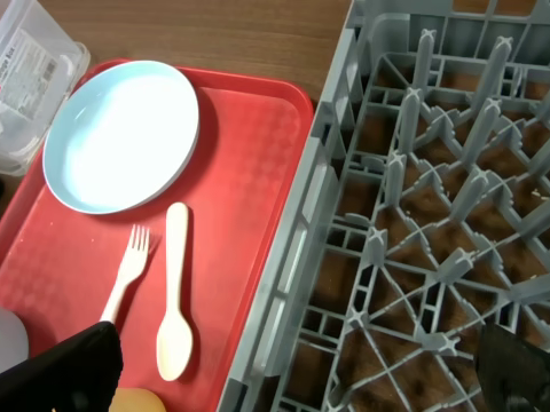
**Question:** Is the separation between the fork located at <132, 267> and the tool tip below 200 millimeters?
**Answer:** Nope.

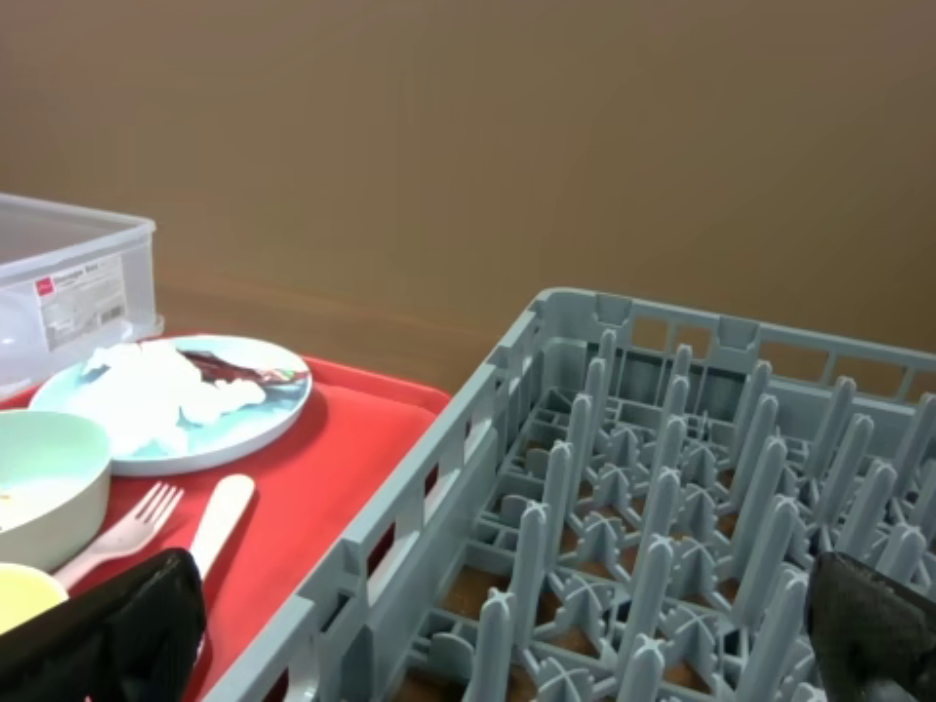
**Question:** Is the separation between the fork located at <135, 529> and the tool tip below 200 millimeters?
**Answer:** Nope.

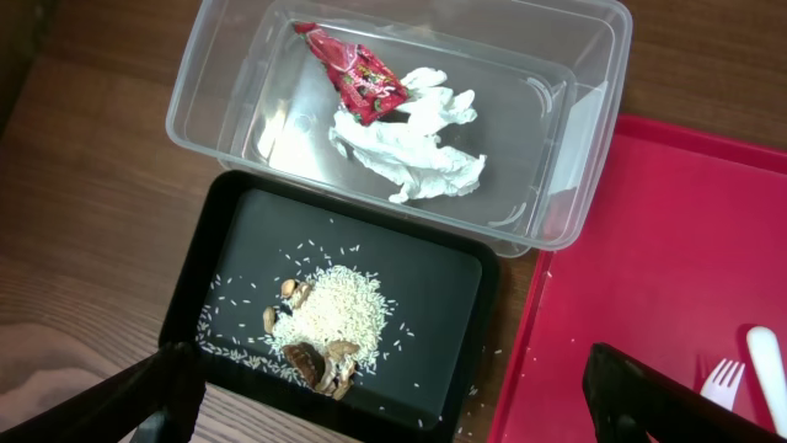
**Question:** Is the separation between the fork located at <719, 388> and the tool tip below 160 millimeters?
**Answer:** Nope.

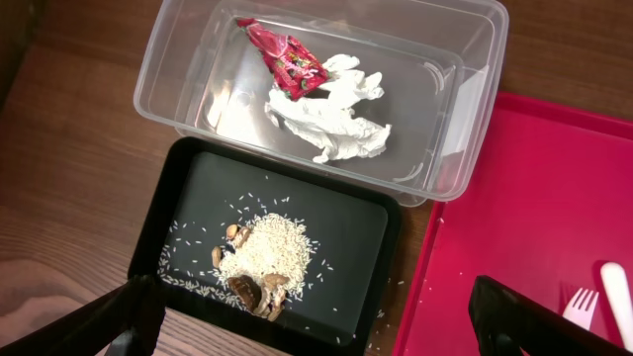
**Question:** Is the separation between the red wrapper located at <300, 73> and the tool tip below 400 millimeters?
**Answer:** Yep.

